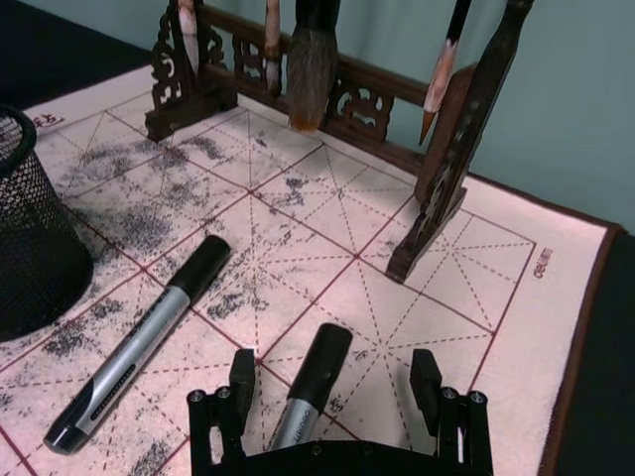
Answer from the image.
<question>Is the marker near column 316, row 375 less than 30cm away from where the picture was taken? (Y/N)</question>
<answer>Y.</answer>
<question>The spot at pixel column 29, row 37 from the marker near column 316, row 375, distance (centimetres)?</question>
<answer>Looks like 57cm.</answer>
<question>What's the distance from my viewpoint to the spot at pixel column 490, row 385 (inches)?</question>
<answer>It's 8in away.</answer>
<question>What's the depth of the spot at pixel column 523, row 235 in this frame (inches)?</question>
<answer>I'd say 12in.</answer>
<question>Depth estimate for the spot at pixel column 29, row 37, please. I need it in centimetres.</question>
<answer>The depth is 49cm.</answer>
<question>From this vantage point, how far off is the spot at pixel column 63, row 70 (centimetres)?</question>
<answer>Its depth is about 43cm.</answer>
